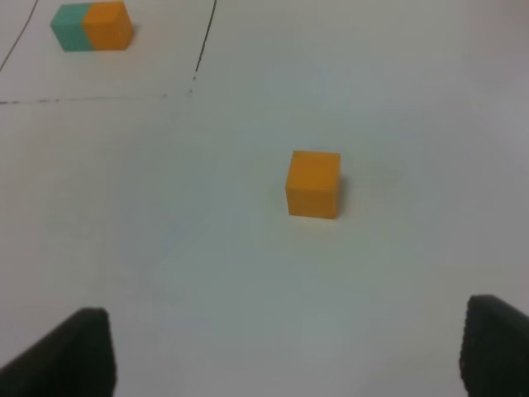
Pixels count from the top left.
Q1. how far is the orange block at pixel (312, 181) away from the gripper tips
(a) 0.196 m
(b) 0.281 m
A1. b

